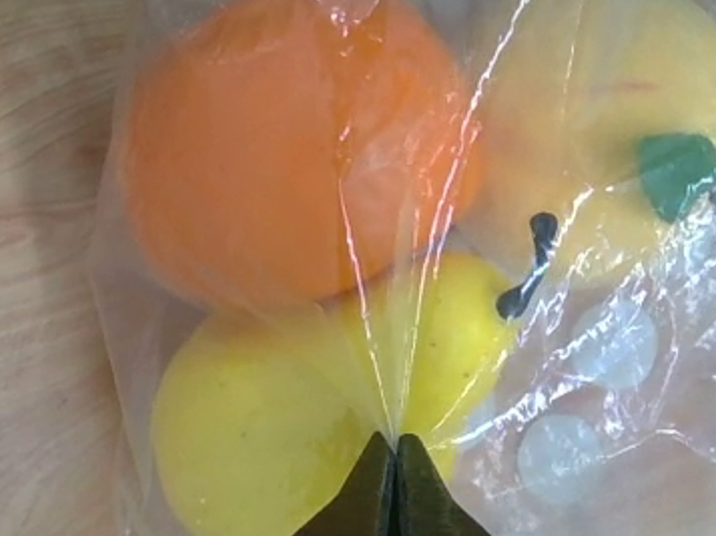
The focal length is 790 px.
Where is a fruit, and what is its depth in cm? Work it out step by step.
Location: (299, 143)
Edge pixels: (137, 239), (449, 52)
Apparent size = sqrt((449 - 137)**2 + (239 - 52)**2) = 364 px
Real size ~ 7.6 cm
Depth = focal length * real size / apparent size = 790 * 7.6 / 364 = 16.5 cm
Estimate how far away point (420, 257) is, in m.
0.158
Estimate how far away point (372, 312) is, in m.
0.156
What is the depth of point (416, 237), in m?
0.158
